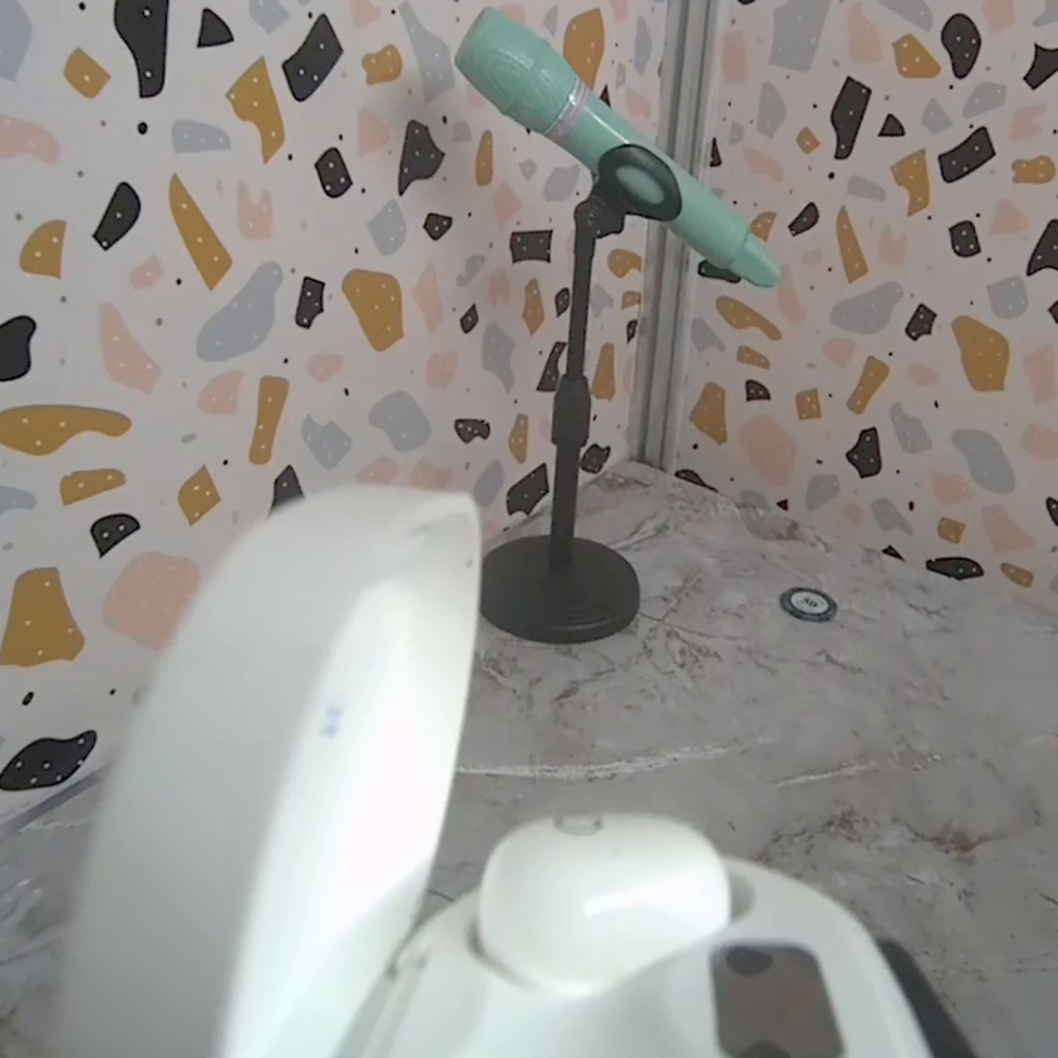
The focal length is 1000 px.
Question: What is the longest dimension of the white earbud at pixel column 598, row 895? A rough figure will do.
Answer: 21 mm.

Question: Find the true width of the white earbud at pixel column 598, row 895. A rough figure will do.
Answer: 14 mm.

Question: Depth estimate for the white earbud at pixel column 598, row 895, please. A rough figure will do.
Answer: 81 mm.

